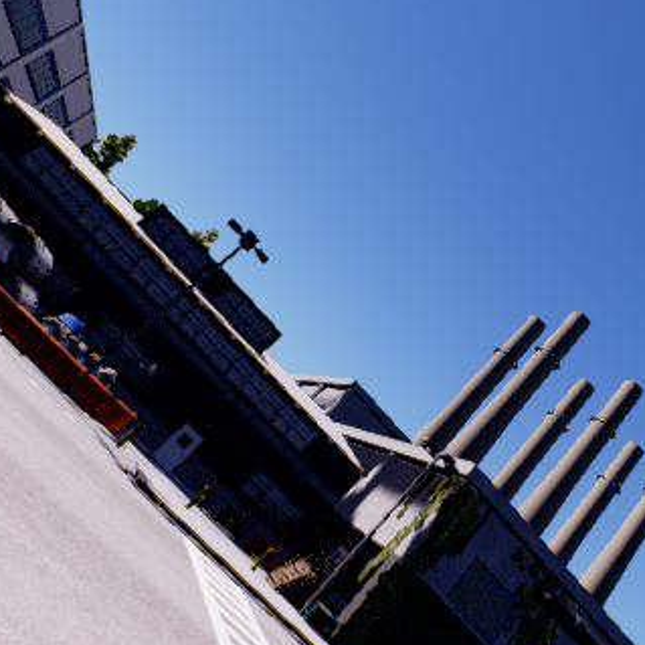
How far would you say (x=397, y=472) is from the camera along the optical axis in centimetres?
4063

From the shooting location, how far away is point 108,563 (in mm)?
13071

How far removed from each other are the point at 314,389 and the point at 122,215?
4131 centimetres

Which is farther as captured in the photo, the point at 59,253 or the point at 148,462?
the point at 59,253

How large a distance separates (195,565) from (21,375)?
939 cm

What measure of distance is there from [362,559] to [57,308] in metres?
24.5

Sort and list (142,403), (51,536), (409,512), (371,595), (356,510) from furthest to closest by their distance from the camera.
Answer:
(356,510)
(142,403)
(409,512)
(371,595)
(51,536)

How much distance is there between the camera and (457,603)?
107ft

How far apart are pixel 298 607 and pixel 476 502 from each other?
10053 millimetres

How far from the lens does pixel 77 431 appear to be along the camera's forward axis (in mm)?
24292

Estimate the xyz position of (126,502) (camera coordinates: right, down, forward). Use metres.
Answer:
(-5.50, 5.25, 20.24)

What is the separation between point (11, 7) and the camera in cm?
3823

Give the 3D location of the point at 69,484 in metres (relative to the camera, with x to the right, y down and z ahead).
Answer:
(-5.61, 3.71, 16.14)

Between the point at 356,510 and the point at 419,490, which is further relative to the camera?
the point at 356,510

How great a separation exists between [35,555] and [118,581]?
2.68m

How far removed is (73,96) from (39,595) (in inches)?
2069

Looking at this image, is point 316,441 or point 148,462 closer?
point 148,462

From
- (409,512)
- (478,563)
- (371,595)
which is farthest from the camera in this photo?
(409,512)

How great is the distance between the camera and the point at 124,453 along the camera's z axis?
94.5ft

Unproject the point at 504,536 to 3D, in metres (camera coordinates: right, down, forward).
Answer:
(9.79, 11.37, 33.34)

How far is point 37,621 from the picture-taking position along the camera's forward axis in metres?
8.39

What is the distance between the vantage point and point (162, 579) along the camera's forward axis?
1562 centimetres

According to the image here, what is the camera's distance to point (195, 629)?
14086 mm
